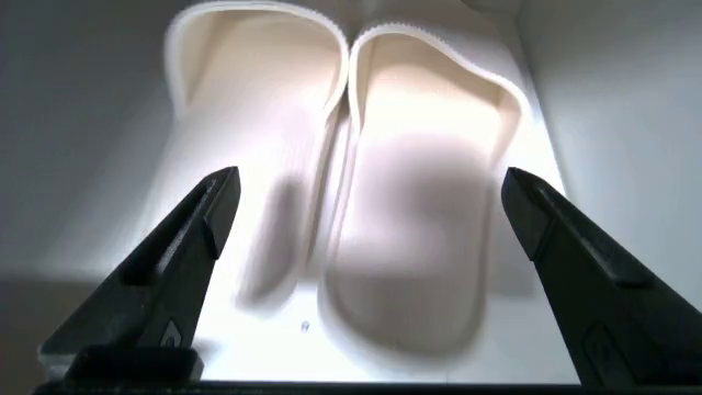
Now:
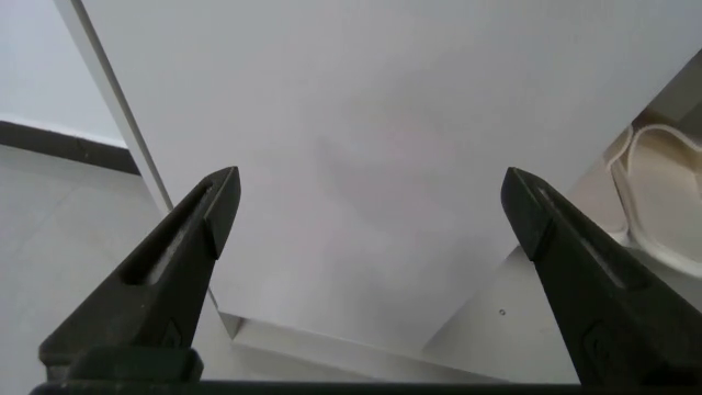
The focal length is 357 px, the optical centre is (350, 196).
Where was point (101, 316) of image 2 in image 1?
on the gripper
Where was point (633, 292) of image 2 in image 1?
on the gripper
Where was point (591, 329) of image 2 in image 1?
on the gripper
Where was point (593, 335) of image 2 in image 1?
on the gripper
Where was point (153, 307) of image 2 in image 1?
on the gripper
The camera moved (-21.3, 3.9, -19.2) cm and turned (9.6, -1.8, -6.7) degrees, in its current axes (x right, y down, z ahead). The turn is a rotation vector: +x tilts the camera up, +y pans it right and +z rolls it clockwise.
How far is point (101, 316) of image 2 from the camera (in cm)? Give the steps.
Match in image 1: it moves with the camera, so can't triangulate
Depth by eye ≈ 6.5 cm
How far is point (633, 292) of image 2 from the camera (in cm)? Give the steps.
Match in image 1: it moves with the camera, so can't triangulate
Depth by eye ≈ 7.2 cm
